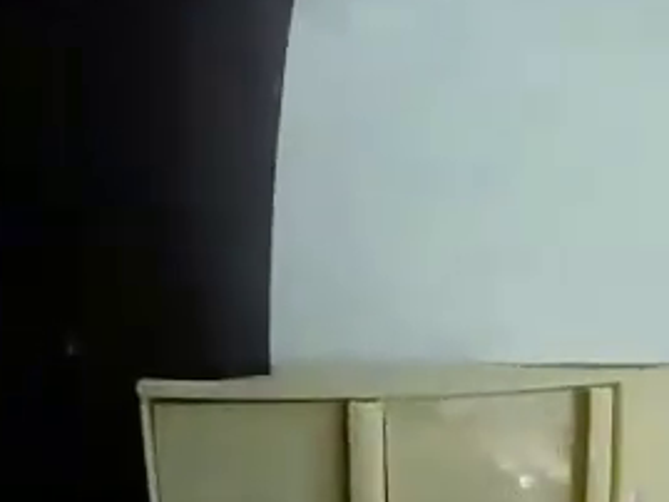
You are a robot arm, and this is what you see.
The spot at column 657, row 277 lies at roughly 13 in from the camera.
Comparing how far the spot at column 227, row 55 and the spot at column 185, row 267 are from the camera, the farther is the spot at column 227, row 55.
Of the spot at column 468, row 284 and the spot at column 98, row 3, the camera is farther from the spot at column 468, row 284.
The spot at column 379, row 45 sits 15 in from the camera.
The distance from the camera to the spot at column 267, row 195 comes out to 13 in.
